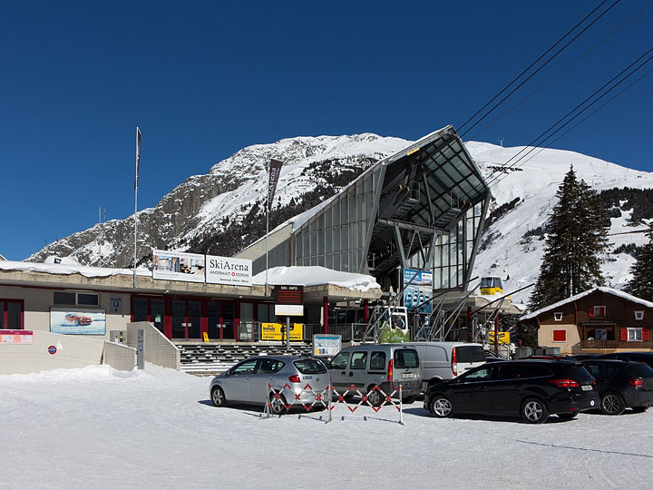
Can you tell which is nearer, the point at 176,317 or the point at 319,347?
the point at 319,347

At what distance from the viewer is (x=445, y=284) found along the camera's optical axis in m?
57.3

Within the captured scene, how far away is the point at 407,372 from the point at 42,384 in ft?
48.0

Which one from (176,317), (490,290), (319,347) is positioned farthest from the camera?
(490,290)

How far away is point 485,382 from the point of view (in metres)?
15.3

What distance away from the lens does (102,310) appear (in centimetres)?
3396

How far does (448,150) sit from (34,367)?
108 feet

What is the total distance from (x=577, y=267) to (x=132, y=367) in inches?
1480

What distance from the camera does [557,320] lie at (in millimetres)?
41512

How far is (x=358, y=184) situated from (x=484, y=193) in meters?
13.6

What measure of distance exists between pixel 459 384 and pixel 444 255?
140 ft

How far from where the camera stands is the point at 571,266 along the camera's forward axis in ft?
176

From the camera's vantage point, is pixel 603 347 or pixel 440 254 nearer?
pixel 603 347

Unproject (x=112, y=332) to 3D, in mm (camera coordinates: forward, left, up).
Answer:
(33290, 10633, -4357)

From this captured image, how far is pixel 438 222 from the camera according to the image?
56.8 meters

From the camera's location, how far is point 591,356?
65.6 ft

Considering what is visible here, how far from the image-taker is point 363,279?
4044 cm

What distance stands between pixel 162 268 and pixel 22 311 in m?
6.94

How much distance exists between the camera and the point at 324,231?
5122 centimetres

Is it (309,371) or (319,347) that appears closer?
(309,371)

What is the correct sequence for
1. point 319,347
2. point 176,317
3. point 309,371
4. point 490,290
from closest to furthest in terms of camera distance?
point 309,371
point 319,347
point 176,317
point 490,290

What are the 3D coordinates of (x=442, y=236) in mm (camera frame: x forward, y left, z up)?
(57880, -10078, 753)

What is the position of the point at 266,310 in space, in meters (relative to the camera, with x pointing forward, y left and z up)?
(41.11, 3.72, -4.05)
